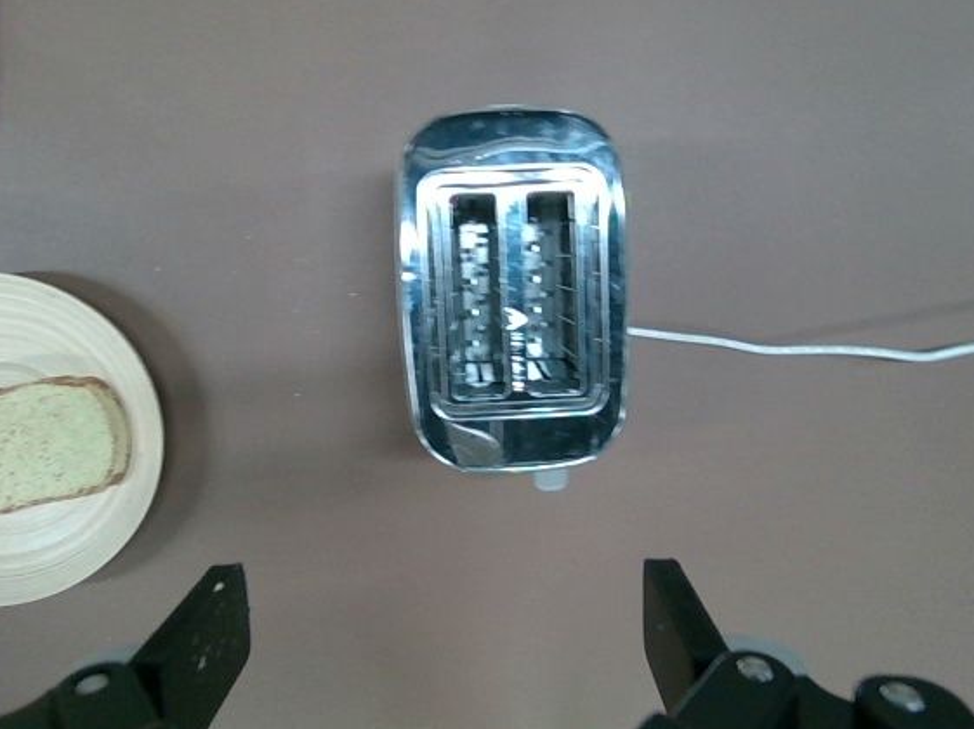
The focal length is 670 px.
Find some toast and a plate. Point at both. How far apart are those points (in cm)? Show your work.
Toast: at (35, 446), depth ≈ 60.8 cm
Plate: at (68, 328), depth ≈ 59.3 cm
Difference in the image plane ≈ 11.5 cm
Depth difference = 60.8 - 59.3 = 1.5 cm
Total distance = √(difference in the image plane² + depth difference²) = √(11.5² + 1.5²) = 11.6 cm
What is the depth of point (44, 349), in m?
0.60
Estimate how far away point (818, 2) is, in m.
0.61
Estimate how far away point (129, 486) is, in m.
0.61
